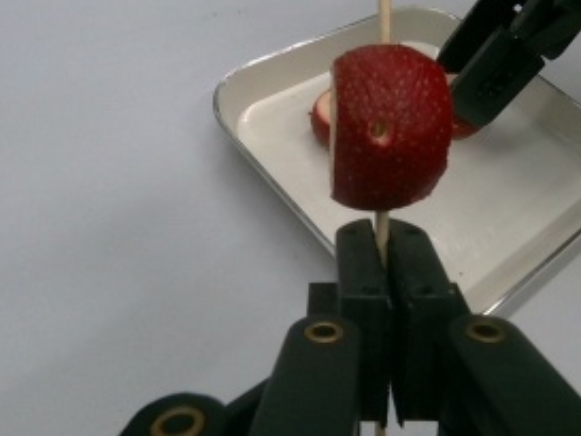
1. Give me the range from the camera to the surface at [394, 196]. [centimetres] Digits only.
8.6
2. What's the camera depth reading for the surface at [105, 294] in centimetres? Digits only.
16.9
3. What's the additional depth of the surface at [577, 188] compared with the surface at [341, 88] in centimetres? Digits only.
12.0
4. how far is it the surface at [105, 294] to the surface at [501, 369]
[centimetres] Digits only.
14.5
